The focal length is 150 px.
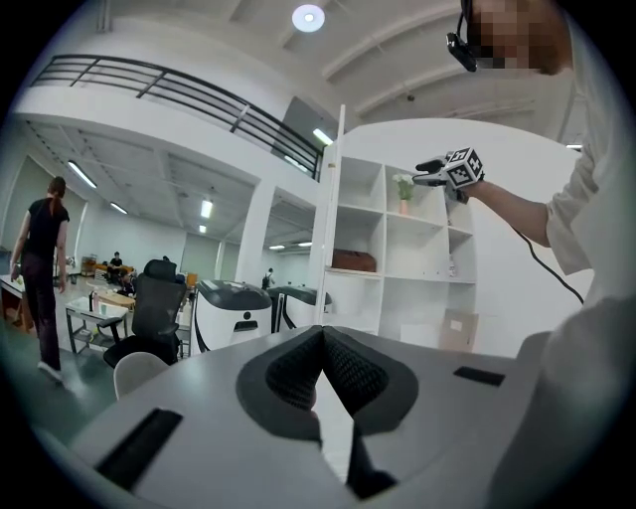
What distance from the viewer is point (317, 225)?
2299 mm

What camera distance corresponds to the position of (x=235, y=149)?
1507 millimetres

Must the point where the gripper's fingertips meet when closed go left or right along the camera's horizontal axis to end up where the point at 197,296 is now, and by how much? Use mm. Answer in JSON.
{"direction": "left", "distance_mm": 869}

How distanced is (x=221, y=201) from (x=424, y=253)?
11.969 ft

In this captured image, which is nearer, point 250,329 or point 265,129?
point 250,329

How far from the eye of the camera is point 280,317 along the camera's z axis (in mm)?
1388

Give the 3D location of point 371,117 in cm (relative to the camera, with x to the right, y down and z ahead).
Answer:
(148.3, -389.8, 336.3)

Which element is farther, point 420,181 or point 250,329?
point 250,329

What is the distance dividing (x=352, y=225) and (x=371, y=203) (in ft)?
0.67

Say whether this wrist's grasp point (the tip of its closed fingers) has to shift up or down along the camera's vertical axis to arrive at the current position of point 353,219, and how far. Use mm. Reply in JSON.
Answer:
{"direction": "up", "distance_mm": 242}

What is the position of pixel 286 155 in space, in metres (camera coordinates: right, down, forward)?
(-0.567, -1.649, 2.276)

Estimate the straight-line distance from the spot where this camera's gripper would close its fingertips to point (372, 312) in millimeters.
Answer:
706

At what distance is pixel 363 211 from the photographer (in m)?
0.73

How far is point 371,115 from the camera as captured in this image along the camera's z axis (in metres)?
3.39

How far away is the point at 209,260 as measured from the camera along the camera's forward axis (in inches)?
194.70

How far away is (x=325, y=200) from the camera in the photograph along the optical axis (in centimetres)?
230.9

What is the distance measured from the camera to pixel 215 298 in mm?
789

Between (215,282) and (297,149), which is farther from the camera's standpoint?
(297,149)

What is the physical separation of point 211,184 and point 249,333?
107.68 inches

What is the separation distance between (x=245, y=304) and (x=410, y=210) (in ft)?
4.38

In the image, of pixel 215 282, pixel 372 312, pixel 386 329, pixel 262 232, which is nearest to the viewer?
pixel 372 312

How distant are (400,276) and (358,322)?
32.1 cm

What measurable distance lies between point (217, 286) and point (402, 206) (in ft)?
4.26

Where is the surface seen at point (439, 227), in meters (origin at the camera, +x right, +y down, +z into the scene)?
(0.713, -0.149, 0.750)

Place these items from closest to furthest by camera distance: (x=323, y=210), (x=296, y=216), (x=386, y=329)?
(x=386, y=329)
(x=323, y=210)
(x=296, y=216)

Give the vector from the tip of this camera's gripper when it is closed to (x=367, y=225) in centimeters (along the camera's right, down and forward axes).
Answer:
(28.1, -21.8, 77.7)

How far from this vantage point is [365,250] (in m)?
0.89
